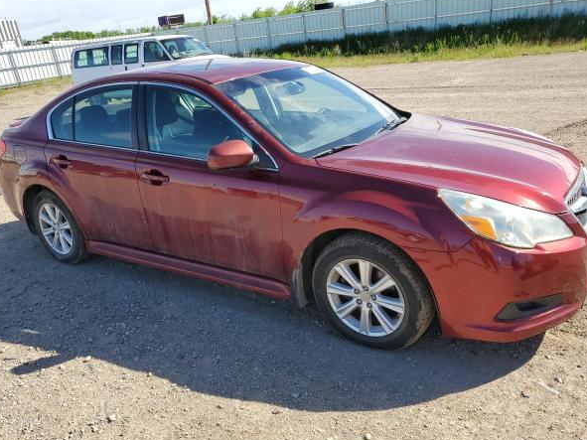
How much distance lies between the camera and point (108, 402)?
3.26 m

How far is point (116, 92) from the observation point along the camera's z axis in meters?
4.51

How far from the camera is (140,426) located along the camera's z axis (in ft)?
9.97

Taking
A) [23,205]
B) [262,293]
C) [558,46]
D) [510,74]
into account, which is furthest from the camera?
[558,46]

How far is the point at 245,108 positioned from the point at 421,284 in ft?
5.50

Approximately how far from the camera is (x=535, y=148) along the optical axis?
12.5ft

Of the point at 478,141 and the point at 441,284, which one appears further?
the point at 478,141

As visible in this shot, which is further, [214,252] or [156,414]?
[214,252]

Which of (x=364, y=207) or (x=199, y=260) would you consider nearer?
(x=364, y=207)

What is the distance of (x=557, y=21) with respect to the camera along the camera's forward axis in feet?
71.9

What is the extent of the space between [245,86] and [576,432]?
2.95 metres

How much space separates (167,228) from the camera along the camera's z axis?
4.20 metres

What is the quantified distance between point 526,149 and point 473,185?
2.87 ft

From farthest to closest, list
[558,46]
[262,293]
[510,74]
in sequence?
1. [558,46]
2. [510,74]
3. [262,293]

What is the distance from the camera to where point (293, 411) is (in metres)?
3.04

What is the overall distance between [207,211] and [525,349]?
7.21 feet

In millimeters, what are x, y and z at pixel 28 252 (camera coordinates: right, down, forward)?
(-2667, 330, 5674)

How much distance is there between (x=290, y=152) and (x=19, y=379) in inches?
88.6

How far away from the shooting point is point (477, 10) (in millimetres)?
24545

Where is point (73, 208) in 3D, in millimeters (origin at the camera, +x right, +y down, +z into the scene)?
(-1880, -102, 4836)

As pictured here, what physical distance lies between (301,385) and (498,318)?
3.77ft

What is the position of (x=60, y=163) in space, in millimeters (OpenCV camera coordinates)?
(-1986, -482, 4807)

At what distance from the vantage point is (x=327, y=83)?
4.63m
